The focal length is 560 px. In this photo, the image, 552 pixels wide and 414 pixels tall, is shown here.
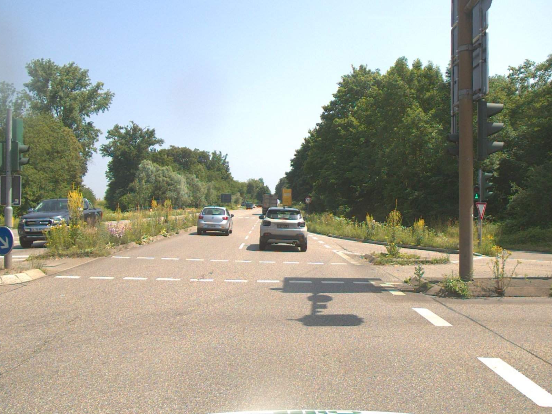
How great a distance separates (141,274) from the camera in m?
12.9

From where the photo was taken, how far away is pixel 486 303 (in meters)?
9.70

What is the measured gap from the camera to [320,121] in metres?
56.9

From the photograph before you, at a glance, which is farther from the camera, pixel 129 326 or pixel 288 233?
pixel 288 233

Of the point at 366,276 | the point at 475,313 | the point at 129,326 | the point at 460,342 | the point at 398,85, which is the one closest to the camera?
the point at 460,342

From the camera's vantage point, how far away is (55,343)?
21.1 feet

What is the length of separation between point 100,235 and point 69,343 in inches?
458

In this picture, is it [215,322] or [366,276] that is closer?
[215,322]

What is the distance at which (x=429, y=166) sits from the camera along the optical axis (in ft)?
124

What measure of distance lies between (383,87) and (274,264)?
30.8 metres

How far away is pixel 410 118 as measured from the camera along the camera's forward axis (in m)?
37.4

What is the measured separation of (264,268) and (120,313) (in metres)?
6.87

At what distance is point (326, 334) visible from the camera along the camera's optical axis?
7.01m

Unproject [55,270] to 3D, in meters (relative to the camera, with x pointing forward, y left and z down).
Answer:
(13.36, 5.23, 1.44)

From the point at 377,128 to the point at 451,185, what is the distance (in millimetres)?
7130

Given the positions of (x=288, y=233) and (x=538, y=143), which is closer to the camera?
(x=288, y=233)

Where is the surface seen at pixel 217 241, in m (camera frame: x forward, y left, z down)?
(25.54, 2.69, 1.50)

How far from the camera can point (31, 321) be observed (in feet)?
24.8

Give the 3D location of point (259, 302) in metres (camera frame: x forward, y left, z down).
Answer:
(9.38, 0.28, 1.52)

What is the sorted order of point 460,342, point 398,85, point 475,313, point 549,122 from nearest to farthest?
point 460,342, point 475,313, point 549,122, point 398,85

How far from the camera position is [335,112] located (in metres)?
56.4

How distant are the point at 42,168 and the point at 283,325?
247ft

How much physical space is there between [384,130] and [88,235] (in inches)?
1111
